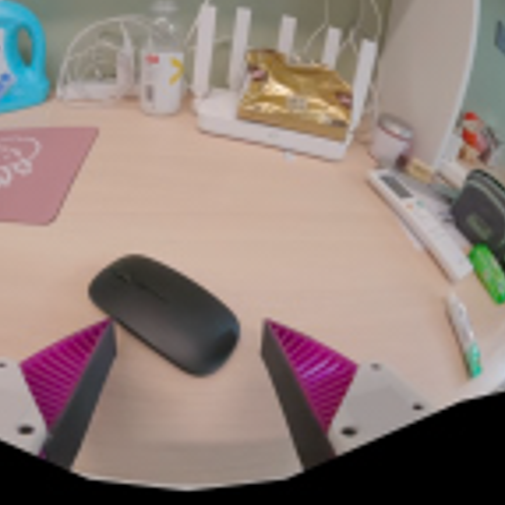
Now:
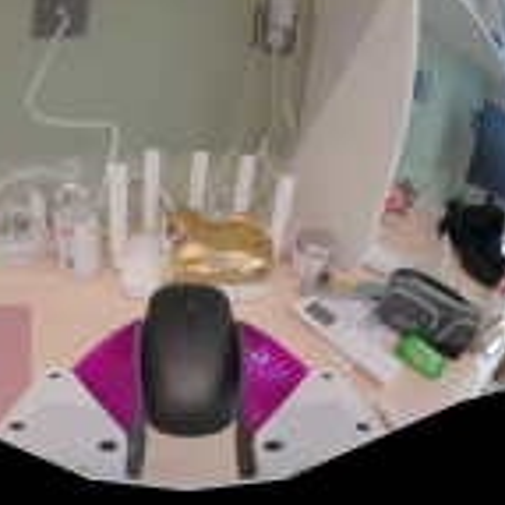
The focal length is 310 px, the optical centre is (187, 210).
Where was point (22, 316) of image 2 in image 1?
[89, 133]
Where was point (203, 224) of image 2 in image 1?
[284, 66]
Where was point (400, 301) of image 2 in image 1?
[476, 197]
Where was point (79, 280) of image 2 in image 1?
[156, 115]
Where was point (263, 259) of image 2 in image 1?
[341, 110]
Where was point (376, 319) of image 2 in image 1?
[449, 217]
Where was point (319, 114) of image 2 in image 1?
[404, 16]
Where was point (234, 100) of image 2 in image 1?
out of view
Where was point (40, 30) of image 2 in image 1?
out of view
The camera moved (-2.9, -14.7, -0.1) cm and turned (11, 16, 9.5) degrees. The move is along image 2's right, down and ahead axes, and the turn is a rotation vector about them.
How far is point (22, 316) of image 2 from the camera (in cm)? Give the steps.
In image 1: (89, 133)
Lens distortion: too large to triangulate
Estimated depth ≈ 37.1 cm
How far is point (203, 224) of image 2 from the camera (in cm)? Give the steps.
In image 1: (284, 66)
Lens distortion: too large to triangulate
Estimated depth ≈ 42.3 cm
